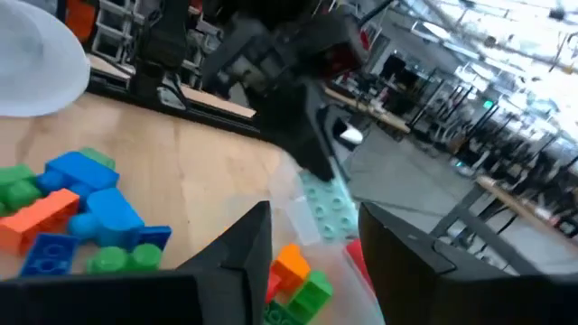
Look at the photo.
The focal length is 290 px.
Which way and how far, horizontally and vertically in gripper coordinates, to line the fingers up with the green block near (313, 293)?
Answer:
1.4 centimeters to the right, then 19.5 centimeters down.
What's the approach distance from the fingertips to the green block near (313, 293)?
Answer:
15.7 centimeters.
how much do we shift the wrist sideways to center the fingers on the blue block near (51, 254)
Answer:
21.9 centimeters to the left.
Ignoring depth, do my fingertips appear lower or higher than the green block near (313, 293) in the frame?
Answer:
Higher.
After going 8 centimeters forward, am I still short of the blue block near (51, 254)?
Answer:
Yep.
